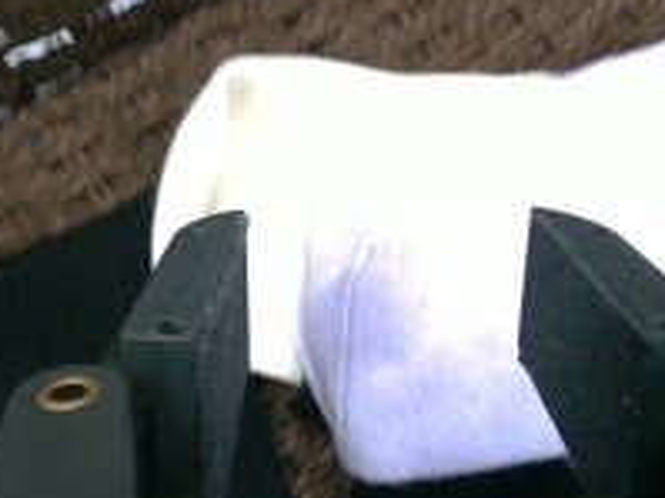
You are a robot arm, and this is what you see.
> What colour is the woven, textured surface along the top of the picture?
Brown
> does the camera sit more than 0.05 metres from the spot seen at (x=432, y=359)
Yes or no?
yes
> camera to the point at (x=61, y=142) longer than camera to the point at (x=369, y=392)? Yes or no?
yes
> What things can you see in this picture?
Gripper jaws, pale fabric, dark ribbed material, brown woven surface
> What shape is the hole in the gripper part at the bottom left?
It is round, appearing as an oval from this angle.
